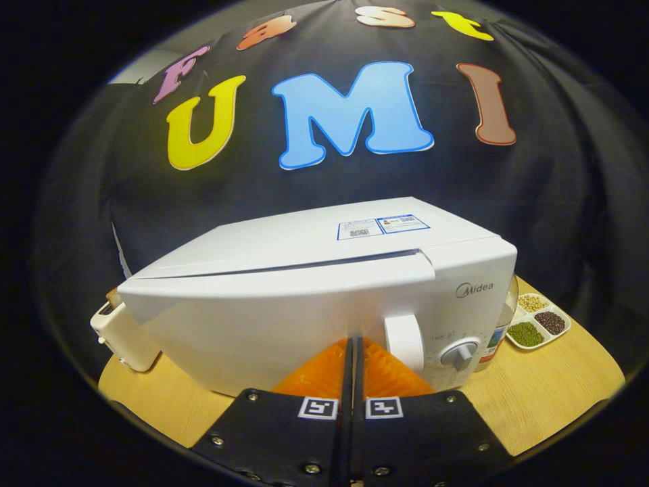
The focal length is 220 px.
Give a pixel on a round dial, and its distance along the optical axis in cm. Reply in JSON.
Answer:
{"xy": [460, 351], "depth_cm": 13.8}

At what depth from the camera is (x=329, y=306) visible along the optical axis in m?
0.127

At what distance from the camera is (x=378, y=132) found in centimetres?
40.8

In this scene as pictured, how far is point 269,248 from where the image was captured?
0.190 m

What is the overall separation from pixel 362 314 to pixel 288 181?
42.8cm

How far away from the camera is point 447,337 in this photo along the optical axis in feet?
0.447

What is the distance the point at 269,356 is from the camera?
0.509ft

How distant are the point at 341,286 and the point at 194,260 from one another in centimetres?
16.8

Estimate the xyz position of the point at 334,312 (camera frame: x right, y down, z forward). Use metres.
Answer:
(0.005, 0.048, 0.129)

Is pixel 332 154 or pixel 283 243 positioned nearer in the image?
pixel 283 243

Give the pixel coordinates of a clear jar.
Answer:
[501,331]

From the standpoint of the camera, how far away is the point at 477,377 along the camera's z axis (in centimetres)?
19.7

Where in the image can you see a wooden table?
(550, 392)

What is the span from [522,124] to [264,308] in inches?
27.12

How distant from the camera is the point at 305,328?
136 millimetres

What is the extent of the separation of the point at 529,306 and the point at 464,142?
17.01 inches

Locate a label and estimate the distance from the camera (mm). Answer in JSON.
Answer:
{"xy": [383, 227], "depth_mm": 193}

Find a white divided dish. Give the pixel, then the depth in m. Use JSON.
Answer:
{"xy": [540, 320], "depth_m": 0.226}

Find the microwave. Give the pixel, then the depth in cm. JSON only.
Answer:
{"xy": [300, 285], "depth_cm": 12.7}

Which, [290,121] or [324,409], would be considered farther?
[290,121]

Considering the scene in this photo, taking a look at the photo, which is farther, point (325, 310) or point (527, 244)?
point (527, 244)

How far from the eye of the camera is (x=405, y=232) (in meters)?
0.170

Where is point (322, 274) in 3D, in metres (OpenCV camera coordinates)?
(-0.001, 0.021, 0.132)
